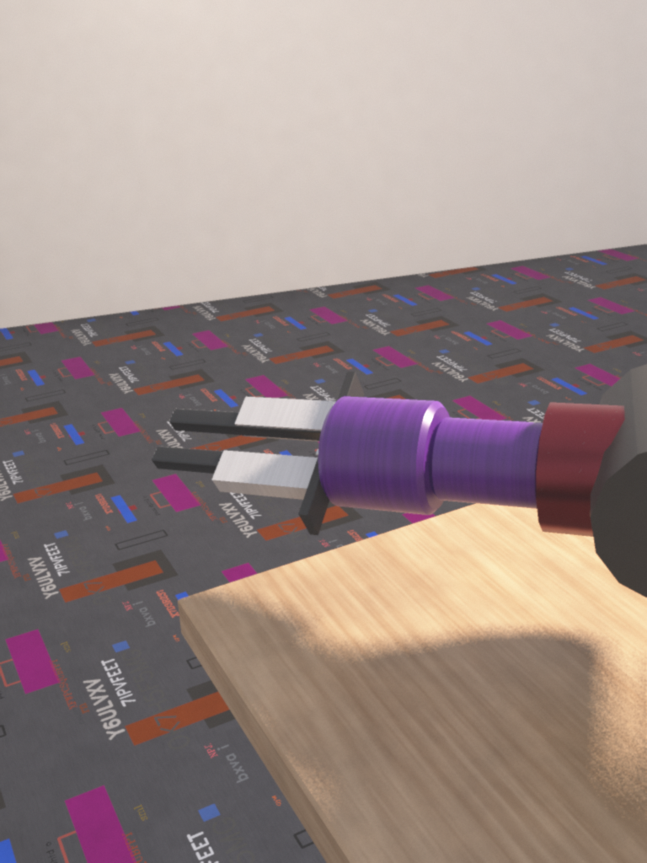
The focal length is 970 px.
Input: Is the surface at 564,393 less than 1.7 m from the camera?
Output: No.
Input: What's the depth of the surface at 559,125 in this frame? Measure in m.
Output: About 3.30 m.
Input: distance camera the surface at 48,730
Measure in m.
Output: About 1.45 m.
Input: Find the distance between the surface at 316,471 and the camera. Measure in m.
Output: About 0.57 m.
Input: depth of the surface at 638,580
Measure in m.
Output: About 0.48 m.
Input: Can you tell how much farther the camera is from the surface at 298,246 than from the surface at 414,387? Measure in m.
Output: About 0.67 m.
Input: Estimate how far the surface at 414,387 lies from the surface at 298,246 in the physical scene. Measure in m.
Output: About 0.89 m.
